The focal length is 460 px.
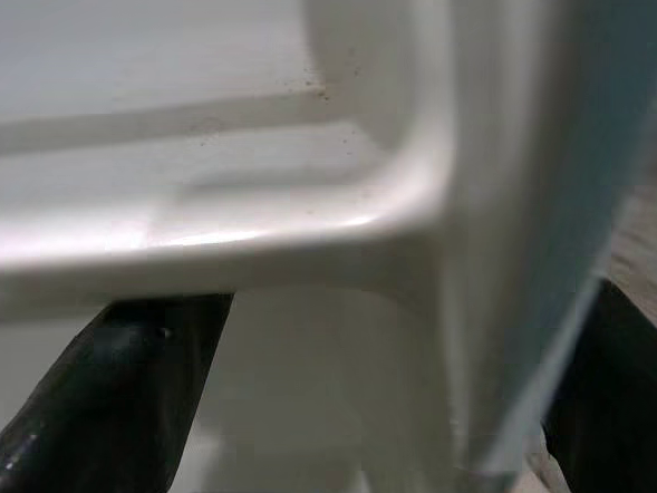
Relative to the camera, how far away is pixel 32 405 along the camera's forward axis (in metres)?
0.061

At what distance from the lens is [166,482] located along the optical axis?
7.2cm

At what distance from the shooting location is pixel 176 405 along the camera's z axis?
6.9 centimetres

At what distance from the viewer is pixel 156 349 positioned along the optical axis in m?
0.065
